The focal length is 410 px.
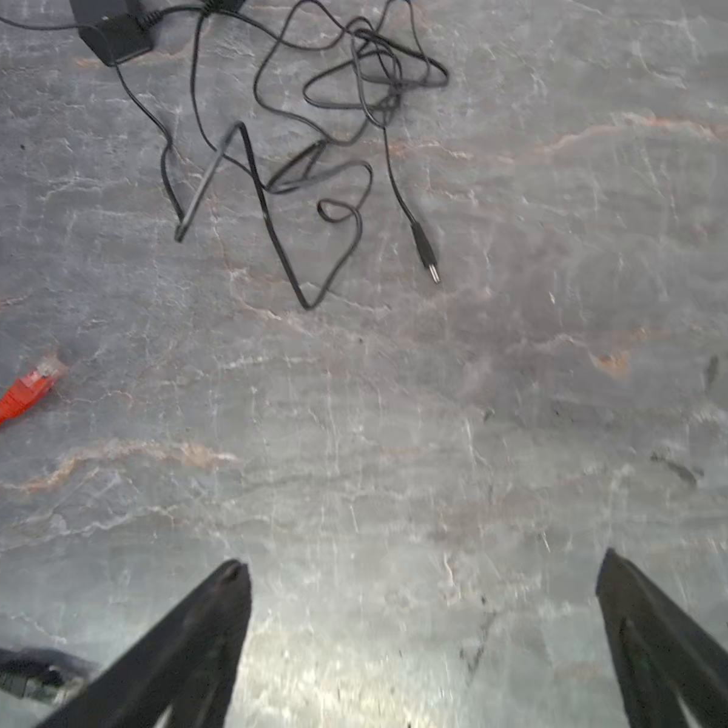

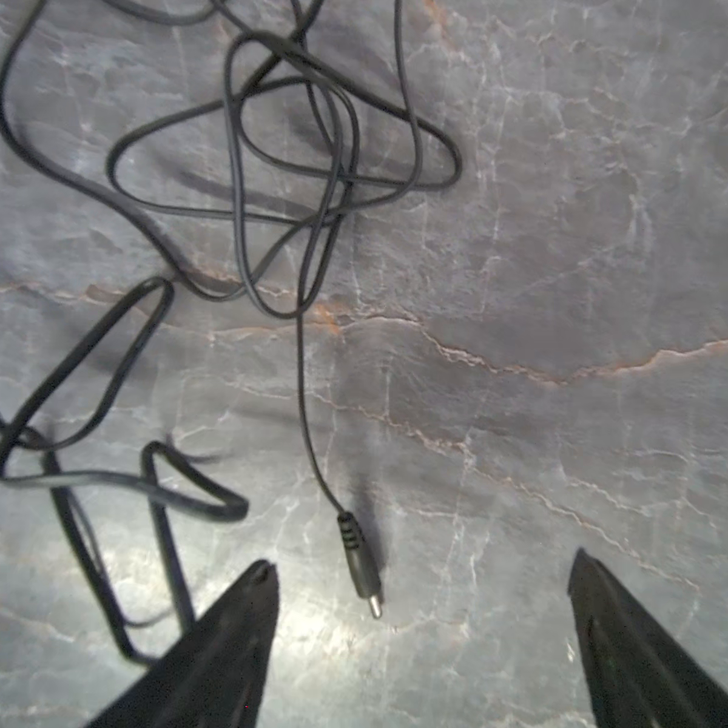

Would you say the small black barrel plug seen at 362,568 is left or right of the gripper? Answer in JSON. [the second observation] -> {"result": "left"}
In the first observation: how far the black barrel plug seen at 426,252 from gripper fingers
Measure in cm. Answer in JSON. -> {"result_cm": 18}
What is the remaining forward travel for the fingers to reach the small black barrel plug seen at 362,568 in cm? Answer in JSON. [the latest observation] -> {"result_cm": 2}
